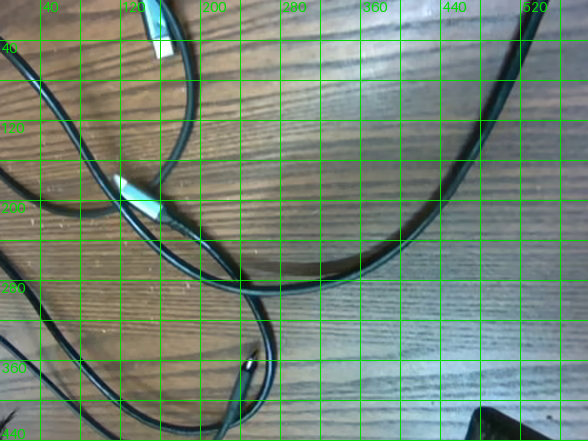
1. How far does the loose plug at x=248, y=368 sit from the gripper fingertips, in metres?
around 0.141 m
